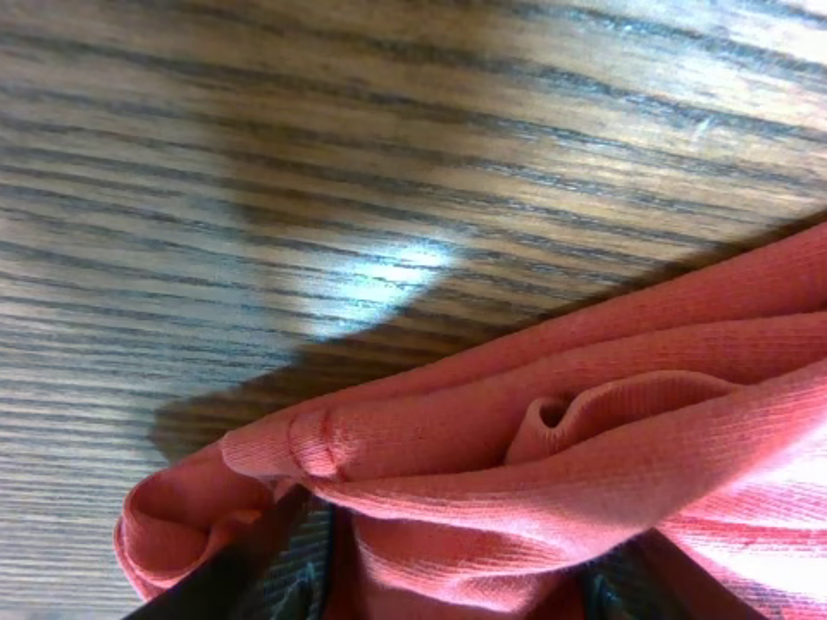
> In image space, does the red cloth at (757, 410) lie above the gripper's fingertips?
yes
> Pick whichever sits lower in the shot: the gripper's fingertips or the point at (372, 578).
the point at (372, 578)
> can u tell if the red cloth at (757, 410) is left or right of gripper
right
